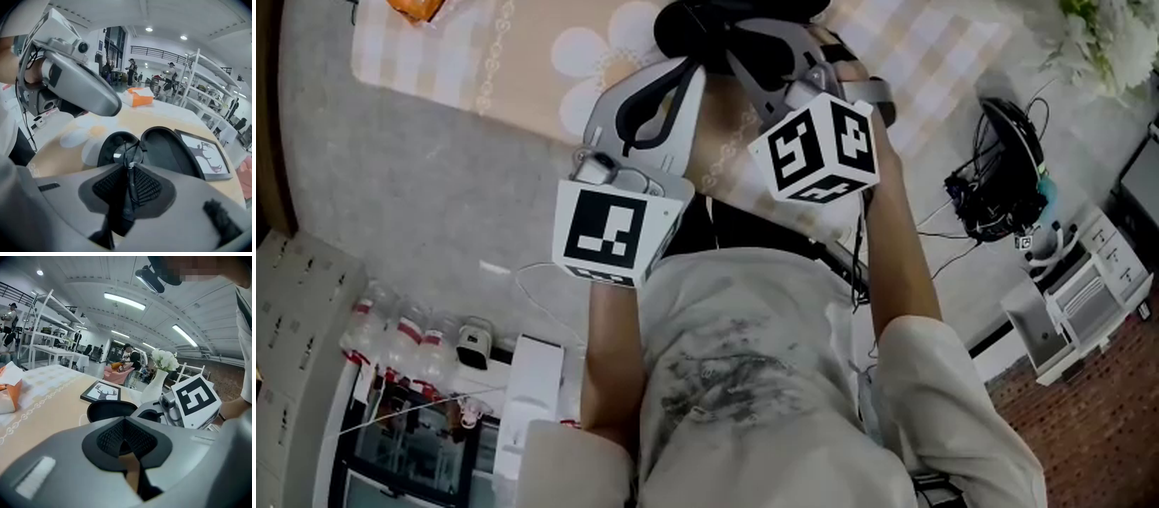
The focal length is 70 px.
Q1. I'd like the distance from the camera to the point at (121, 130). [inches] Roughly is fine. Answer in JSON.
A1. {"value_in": 8}

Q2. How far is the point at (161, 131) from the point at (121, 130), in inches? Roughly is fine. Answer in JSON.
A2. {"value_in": 4}

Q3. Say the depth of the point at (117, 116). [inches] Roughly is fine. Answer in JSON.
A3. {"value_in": 10}

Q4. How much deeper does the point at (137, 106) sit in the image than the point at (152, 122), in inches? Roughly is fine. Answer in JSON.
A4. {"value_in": 4}

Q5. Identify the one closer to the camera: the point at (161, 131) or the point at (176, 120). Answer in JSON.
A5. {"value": "point at (161, 131)"}

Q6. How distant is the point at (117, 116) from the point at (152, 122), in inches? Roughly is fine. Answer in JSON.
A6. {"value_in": 5}

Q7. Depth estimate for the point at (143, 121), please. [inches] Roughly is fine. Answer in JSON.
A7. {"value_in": 10}

